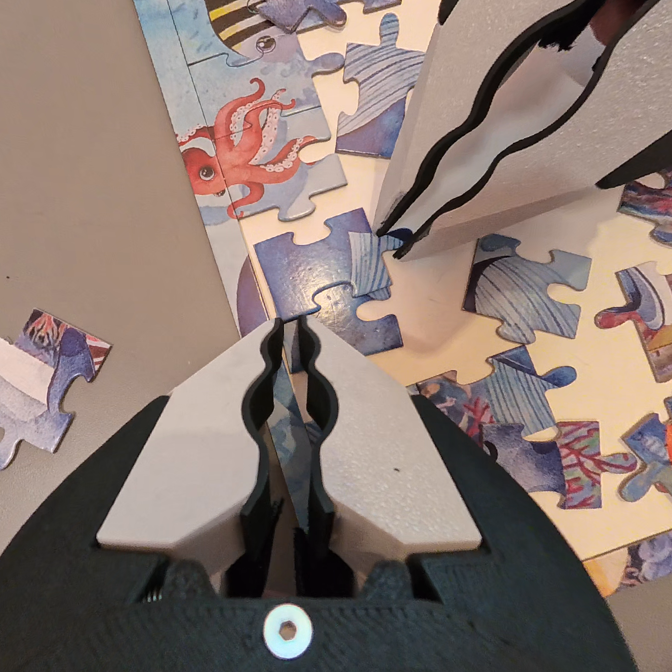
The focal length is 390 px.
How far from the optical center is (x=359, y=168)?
0.167 meters

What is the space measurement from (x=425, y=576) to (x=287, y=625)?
22 mm

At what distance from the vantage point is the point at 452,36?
0.381ft

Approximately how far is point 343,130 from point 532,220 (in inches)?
3.38

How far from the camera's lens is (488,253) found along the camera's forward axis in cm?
17.0

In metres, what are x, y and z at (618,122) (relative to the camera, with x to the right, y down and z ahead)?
(0.067, -0.051, 0.108)

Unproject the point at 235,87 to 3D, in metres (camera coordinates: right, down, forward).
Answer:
(-0.044, -0.102, 0.165)

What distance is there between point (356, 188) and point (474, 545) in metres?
0.139

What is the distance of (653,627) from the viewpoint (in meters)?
0.158

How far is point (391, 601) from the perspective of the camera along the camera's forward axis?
0.054m

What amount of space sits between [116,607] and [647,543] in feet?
0.636

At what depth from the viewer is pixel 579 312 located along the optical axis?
172mm

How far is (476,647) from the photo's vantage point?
48 millimetres

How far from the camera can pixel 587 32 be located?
0.620 feet

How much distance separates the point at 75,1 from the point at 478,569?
240mm

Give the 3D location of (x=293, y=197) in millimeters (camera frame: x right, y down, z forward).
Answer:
(-19, -55, 161)

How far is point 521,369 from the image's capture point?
0.541 ft
